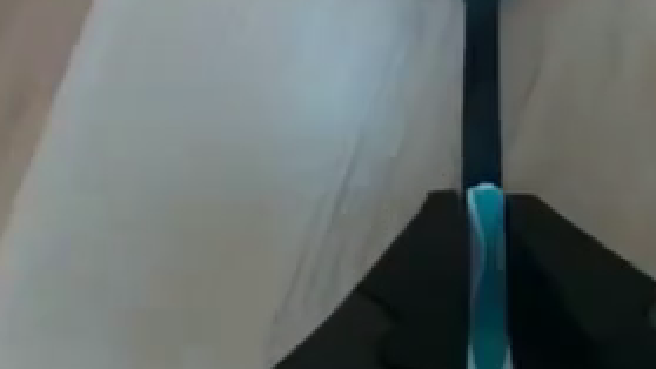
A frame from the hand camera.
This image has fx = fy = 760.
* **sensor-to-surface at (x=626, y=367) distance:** 6 cm
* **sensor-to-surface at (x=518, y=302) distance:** 9 cm
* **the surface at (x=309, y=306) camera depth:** 11 cm
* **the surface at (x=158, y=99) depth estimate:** 11 cm
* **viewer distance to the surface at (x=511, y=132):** 10 cm
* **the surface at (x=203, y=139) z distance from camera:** 11 cm
